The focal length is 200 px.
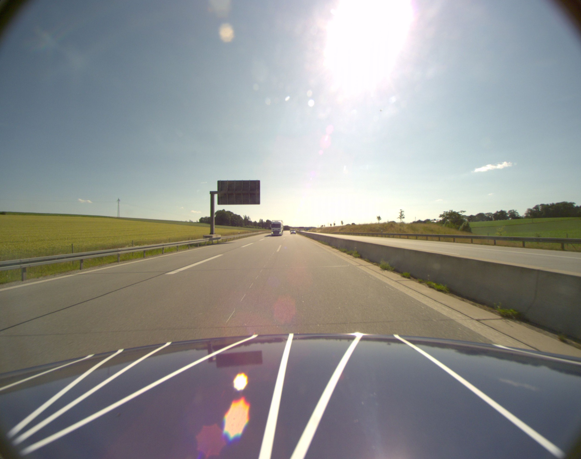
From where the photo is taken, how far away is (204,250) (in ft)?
60.6

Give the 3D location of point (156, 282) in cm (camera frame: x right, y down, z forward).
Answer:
(-457, 173, 691)

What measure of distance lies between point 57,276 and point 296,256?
37.8 feet

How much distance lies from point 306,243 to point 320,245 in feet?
9.65

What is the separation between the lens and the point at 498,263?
9.40m

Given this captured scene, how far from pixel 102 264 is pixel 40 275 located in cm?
287

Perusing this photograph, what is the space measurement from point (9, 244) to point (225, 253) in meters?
28.2

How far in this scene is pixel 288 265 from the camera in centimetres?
932

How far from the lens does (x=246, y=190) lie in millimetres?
33549

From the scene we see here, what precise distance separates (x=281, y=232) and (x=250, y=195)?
59.2 feet

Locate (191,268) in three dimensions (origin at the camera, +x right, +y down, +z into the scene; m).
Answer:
(-4.70, 1.70, 9.54)

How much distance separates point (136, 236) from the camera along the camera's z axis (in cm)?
4106

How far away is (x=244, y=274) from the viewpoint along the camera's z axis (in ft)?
25.5

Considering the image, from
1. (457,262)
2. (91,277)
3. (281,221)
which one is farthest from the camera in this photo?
(281,221)

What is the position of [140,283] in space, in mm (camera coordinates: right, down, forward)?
(-5156, 1754, 6972)

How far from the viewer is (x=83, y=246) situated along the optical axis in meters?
25.8

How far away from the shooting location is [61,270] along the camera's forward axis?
10.2m

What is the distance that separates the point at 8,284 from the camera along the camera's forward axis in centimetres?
776

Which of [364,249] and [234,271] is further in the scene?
[364,249]

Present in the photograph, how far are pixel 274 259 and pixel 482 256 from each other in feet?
39.0

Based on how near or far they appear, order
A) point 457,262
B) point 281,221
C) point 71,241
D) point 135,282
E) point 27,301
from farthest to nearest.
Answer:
1. point 281,221
2. point 71,241
3. point 457,262
4. point 135,282
5. point 27,301

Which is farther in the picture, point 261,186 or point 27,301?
point 261,186

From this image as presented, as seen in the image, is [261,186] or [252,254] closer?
[252,254]
